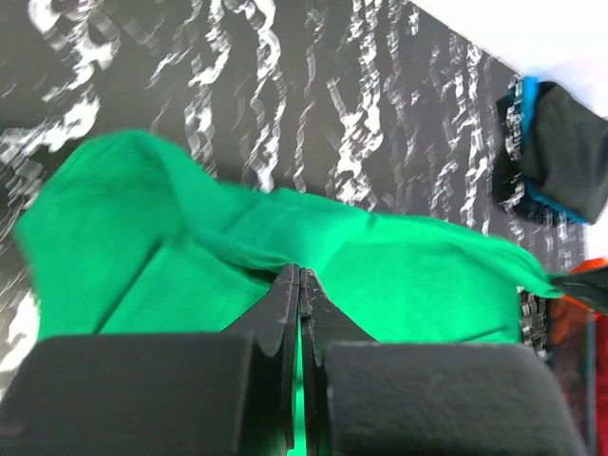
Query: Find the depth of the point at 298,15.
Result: 37.5 cm
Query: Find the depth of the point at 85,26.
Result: 26.8 cm
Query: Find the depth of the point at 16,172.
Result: 24.0 cm
